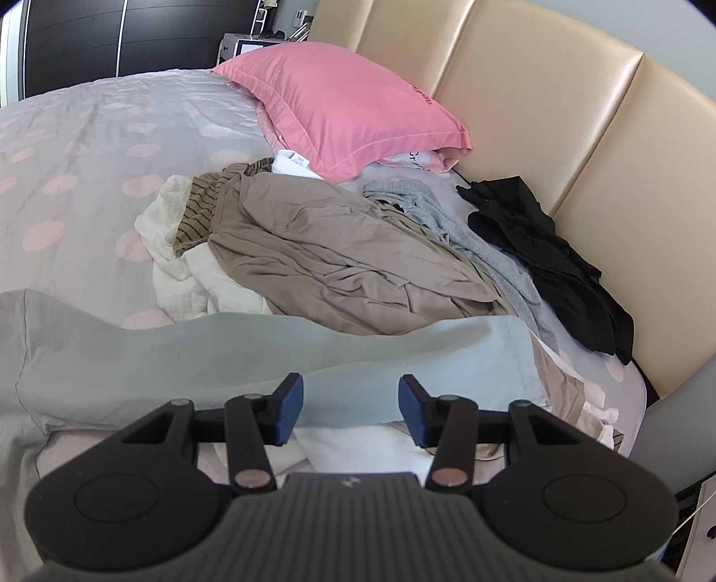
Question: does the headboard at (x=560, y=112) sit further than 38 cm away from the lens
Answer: yes

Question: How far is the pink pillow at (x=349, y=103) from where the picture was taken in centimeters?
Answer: 61.4 cm

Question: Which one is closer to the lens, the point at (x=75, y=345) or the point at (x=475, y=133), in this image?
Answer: the point at (x=75, y=345)

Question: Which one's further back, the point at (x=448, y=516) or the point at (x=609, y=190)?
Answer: the point at (x=609, y=190)

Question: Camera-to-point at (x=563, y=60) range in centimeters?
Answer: 46.9 cm

